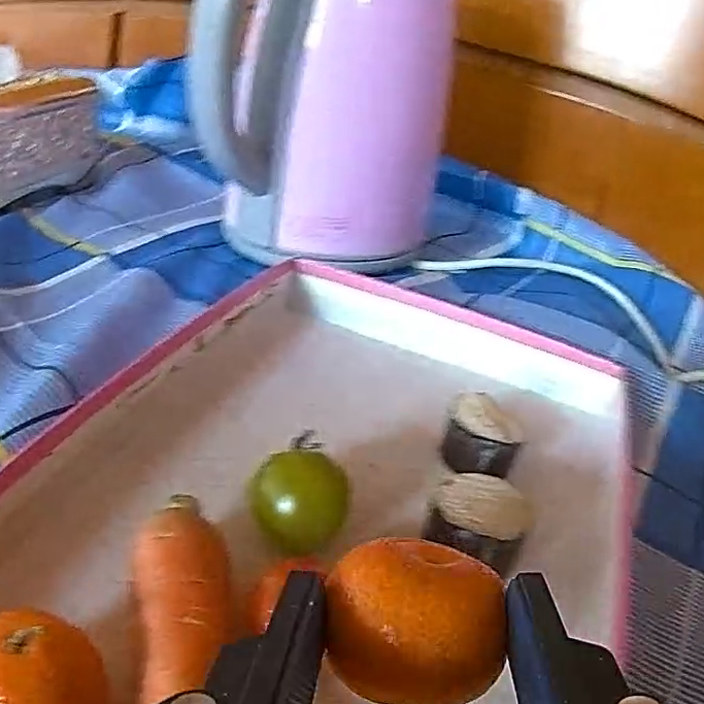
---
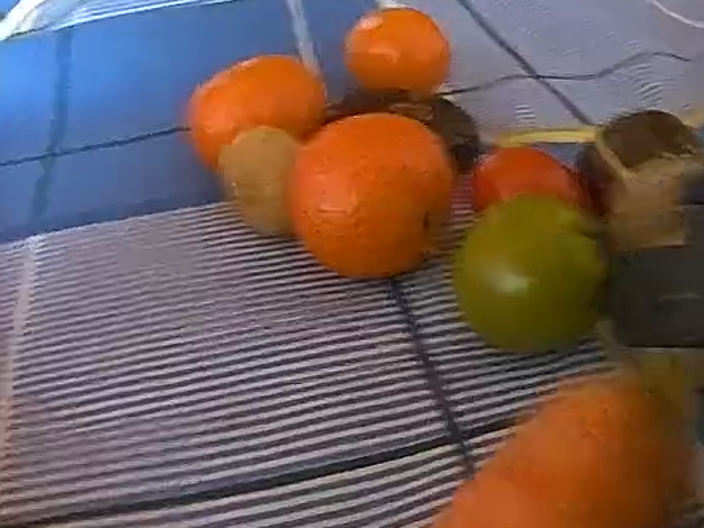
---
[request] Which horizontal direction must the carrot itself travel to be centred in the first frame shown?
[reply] right
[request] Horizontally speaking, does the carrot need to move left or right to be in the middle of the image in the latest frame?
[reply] left
